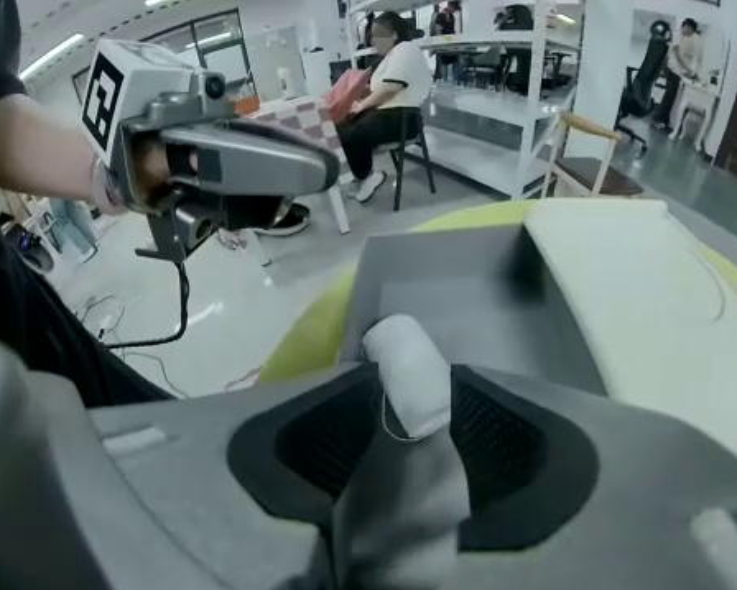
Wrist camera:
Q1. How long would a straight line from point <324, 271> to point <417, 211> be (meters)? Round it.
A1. 0.7 m.

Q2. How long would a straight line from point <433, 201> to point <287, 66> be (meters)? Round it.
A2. 4.4 m.

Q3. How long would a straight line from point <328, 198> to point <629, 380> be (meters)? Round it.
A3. 1.9 m.

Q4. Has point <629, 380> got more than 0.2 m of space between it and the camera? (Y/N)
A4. N.

